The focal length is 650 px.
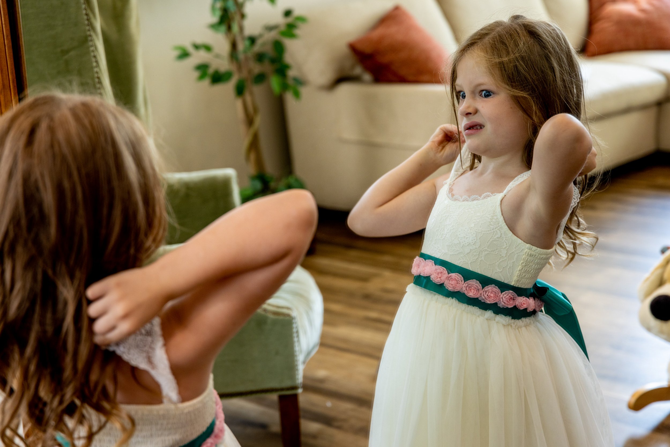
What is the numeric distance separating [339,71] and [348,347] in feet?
4.95

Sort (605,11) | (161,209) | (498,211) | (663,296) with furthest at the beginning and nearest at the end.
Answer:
(605,11)
(663,296)
(498,211)
(161,209)

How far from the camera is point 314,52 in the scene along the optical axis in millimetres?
3078

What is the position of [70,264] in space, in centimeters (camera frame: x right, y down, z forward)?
(-27, 4, 67)

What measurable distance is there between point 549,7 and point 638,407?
3.29 metres

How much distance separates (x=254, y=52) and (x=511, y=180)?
8.12ft

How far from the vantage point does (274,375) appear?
59.4 inches

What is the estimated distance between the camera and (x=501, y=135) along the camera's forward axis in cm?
99

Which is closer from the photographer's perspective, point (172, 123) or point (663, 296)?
point (663, 296)

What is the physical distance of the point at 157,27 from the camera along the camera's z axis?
2926 mm

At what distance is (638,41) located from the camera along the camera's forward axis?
4.28m

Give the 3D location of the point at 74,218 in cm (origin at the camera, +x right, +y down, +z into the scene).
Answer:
(-26, 0, 65)

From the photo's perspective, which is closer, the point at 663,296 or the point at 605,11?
the point at 663,296

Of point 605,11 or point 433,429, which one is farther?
point 605,11

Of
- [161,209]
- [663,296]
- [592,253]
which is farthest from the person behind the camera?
[592,253]

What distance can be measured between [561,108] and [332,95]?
7.37 feet

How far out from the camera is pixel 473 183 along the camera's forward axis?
108 centimetres

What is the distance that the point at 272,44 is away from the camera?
314 cm

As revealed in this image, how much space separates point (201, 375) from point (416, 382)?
0.41m

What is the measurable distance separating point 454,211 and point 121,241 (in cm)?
56

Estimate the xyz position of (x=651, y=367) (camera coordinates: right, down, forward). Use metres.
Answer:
(0.95, 0.43, 1.94)

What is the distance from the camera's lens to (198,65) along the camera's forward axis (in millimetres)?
2859

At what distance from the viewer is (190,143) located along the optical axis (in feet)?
10.4
